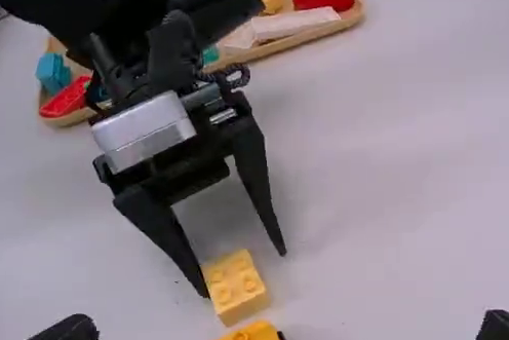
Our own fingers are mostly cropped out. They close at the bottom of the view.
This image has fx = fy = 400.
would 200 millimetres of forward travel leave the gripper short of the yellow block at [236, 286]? nope
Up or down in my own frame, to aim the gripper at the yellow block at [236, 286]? down
